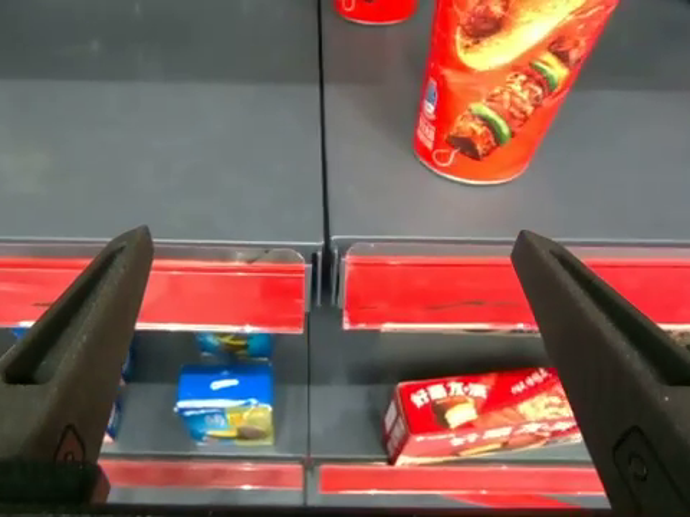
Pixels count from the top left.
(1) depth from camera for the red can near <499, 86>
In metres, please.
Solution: approximately 0.212 meters
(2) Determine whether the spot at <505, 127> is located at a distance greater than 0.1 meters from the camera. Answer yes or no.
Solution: yes
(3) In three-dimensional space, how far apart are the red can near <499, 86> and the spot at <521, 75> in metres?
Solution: approximately 0.009 meters
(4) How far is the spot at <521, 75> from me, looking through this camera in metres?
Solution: approximately 0.207 meters
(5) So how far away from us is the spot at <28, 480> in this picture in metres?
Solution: approximately 0.058 meters
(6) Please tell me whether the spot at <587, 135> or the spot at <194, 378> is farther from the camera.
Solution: the spot at <194, 378>
